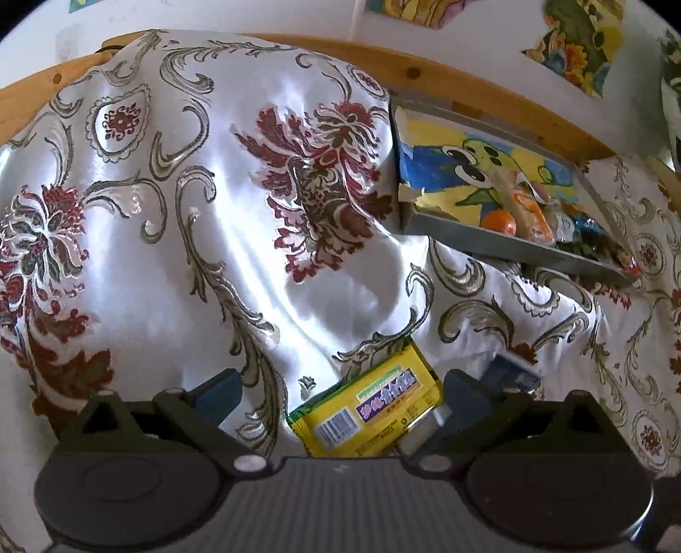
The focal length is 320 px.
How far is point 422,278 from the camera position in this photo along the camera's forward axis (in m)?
0.218

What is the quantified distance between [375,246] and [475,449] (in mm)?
166

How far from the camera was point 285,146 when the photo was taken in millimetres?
227

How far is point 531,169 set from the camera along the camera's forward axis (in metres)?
0.400

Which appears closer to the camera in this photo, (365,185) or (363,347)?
(363,347)

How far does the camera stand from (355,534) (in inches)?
1.60

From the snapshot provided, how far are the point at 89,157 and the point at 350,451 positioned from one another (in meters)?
0.258

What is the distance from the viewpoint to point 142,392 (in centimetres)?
13.6

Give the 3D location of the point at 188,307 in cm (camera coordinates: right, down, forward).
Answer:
(-9.1, 0.7, 16.9)

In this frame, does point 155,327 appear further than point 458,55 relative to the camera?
No

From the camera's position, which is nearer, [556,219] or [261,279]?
[261,279]

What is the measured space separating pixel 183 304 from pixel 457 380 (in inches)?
5.96

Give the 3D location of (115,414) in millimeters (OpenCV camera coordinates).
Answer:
(-63, 33, 66)

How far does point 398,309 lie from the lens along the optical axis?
217mm

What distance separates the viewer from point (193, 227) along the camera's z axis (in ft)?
0.530

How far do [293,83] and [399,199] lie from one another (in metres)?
0.149

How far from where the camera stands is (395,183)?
10.97 inches
